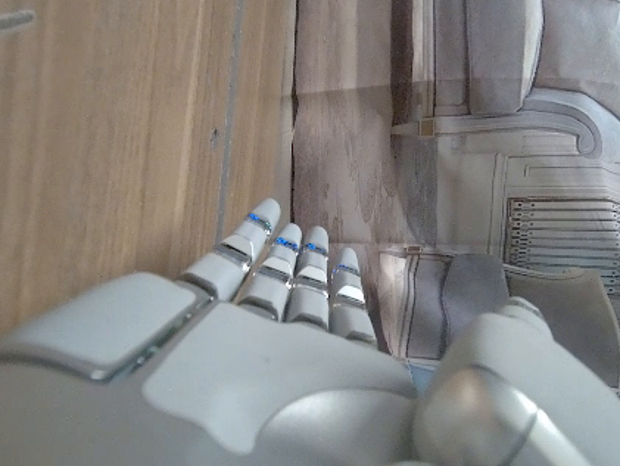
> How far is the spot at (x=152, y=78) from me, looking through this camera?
Approximately 18.0 cm.
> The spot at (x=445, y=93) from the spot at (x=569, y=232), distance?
~27.3 cm
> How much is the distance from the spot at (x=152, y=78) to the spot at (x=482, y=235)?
~47.5 cm
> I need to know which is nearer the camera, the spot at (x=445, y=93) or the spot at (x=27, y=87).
It's the spot at (x=27, y=87).
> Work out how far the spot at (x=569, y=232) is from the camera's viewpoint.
Maybe 43.1 cm.
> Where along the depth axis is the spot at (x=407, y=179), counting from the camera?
I'd say 53.2 cm.
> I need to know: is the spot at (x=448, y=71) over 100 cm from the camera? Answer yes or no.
no
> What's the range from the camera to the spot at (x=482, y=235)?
It's roughly 48.8 cm from the lens.
